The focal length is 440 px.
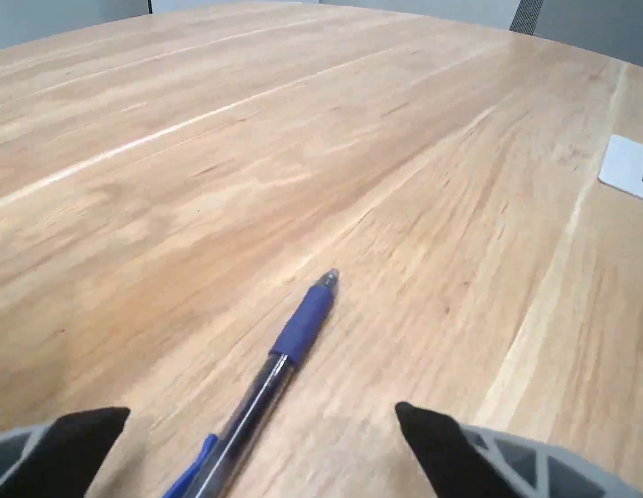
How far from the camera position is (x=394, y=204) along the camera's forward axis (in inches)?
9.94

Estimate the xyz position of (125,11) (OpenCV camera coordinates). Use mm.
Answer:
(-916, -1162, 2001)

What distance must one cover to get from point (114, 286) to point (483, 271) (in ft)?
0.545

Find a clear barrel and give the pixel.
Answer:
(234, 446)

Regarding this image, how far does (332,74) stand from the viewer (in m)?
0.460

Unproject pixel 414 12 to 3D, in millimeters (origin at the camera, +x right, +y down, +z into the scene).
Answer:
(549, -1368, 2591)

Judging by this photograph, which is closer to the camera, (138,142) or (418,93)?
(138,142)

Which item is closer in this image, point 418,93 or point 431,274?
point 431,274

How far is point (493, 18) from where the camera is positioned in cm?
237.1

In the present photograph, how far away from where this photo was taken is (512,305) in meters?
0.190

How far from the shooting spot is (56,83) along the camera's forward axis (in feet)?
1.381

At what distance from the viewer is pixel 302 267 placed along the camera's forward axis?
199mm

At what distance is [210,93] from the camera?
0.397m

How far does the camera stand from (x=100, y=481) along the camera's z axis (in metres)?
0.111

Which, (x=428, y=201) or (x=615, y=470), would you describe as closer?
(x=615, y=470)

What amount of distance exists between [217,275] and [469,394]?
0.112 metres

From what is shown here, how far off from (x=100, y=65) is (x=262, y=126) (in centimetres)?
27.8

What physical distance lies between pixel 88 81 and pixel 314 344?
1.341ft
